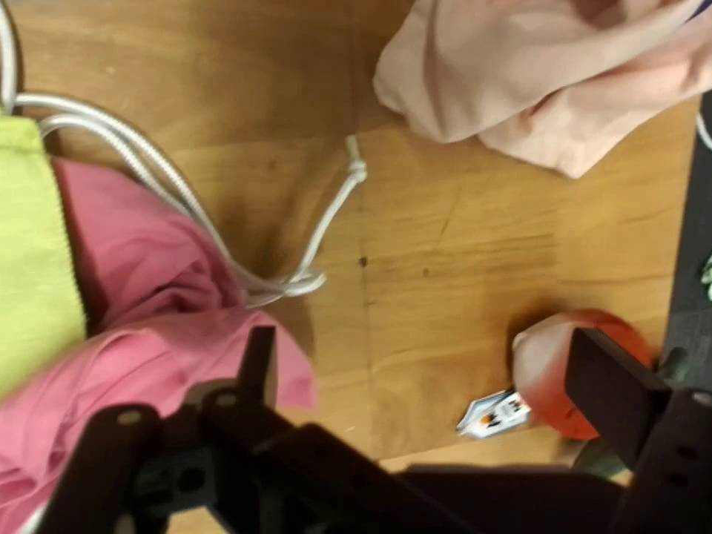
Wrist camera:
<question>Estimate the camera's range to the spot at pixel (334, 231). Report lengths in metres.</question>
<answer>0.326</answer>
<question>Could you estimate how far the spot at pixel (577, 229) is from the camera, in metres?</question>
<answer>0.375</answer>
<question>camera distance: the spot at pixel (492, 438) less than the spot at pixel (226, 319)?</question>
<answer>No</answer>
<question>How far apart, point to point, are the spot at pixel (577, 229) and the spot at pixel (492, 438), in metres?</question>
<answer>0.167</answer>
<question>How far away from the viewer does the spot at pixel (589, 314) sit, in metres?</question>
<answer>0.365</answer>
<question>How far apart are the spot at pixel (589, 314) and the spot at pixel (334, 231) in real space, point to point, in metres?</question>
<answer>0.178</answer>
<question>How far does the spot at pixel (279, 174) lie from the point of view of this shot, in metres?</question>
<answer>0.305</answer>
